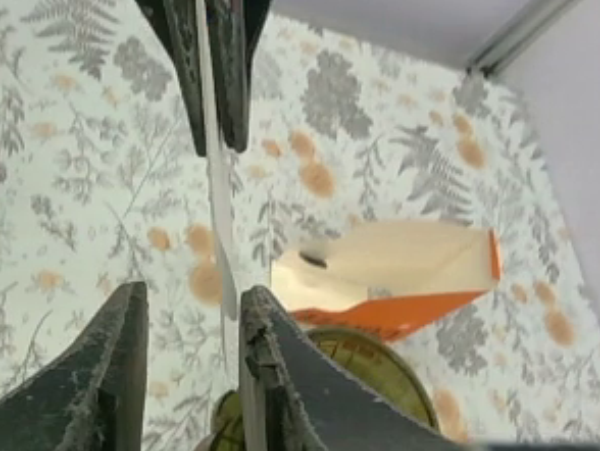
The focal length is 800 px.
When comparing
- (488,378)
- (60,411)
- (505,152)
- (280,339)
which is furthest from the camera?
(505,152)

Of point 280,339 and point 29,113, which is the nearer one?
point 280,339

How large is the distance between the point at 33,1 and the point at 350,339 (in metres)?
0.468

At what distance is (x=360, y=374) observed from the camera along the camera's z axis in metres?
0.445

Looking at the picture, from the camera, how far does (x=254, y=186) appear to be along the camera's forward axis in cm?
73.8

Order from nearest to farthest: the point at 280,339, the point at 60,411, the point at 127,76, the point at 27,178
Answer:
the point at 60,411 → the point at 280,339 → the point at 27,178 → the point at 127,76

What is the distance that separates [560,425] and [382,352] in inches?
16.87

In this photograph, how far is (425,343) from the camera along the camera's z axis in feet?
2.479

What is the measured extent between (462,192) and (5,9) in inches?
20.10

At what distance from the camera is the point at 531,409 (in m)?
0.787

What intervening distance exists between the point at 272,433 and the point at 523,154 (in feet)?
3.136

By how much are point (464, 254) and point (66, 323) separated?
315 millimetres

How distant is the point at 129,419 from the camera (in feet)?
0.351

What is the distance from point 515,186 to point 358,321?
369 mm

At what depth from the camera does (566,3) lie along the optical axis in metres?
1.004

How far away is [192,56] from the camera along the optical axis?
170 mm

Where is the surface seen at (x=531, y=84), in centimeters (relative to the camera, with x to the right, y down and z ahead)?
(28.9, -17.9, 104.8)

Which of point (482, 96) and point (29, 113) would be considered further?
point (482, 96)

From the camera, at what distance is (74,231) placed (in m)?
0.613

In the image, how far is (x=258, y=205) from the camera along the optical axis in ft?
2.394

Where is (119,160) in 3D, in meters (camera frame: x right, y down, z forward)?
(-0.155, -0.056, 0.670)

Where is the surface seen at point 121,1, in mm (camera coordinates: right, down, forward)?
(-175, -220, 765)
